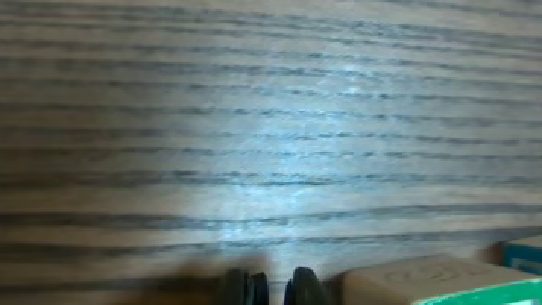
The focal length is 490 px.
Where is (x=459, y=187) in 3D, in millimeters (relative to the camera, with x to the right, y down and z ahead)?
(47, 9, 124)

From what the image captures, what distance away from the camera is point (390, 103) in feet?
0.398

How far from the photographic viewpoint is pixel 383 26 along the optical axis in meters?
0.122

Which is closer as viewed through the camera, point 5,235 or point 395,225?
point 5,235

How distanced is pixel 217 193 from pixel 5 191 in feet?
0.144

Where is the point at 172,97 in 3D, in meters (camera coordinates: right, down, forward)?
(-0.022, -0.012, 0.109)

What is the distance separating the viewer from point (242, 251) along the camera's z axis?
4.35 inches

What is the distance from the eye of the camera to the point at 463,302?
0.088m

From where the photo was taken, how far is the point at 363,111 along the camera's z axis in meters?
0.119

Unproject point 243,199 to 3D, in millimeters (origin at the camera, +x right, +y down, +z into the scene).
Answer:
(-6, 10, 111)

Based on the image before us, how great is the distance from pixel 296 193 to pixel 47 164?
0.054 metres

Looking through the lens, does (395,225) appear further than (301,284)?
Yes

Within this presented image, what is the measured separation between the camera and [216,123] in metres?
0.111

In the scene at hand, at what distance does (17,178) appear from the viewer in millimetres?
100

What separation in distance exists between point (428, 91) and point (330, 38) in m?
0.029

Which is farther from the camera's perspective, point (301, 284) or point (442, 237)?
point (442, 237)

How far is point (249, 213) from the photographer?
111 mm

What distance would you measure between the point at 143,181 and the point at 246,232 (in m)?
0.025

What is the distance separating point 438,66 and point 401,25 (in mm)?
14

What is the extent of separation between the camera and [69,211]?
4.03 inches
